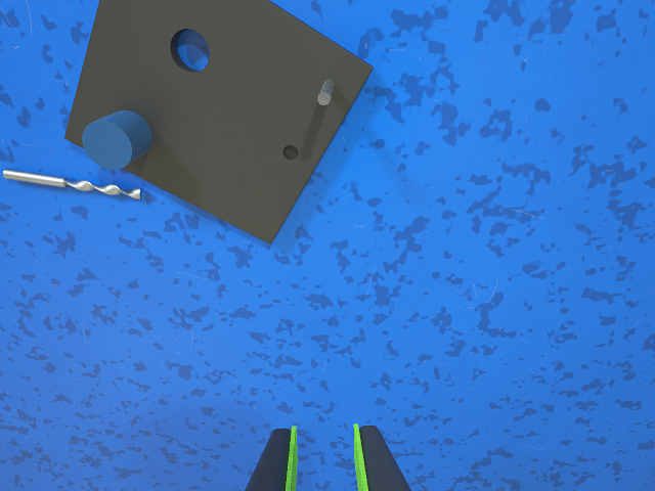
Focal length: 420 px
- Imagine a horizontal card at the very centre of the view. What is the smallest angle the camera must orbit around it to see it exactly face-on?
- 29 deg
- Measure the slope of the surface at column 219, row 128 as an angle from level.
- 0 deg
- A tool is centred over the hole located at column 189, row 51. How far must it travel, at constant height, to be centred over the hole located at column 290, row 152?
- 5.8 centimetres
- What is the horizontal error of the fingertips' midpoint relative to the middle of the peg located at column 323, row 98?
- 10.2 centimetres
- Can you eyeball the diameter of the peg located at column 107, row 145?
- 2.1 centimetres
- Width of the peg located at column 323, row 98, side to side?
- 0.5 centimetres
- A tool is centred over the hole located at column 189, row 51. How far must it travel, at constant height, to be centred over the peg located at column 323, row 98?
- 5.9 centimetres
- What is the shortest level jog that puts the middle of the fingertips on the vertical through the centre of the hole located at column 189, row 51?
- 13.0 centimetres
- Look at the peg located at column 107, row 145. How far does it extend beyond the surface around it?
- 2.0 centimetres
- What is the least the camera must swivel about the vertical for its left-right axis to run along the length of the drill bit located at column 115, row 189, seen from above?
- 8 deg
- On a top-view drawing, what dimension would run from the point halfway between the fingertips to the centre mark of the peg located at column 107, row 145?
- 12.4 centimetres
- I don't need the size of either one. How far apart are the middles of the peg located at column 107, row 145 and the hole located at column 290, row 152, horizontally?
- 7.4 centimetres
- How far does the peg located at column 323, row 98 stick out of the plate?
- 3.5 centimetres
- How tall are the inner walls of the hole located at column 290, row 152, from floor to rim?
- 0.3 centimetres
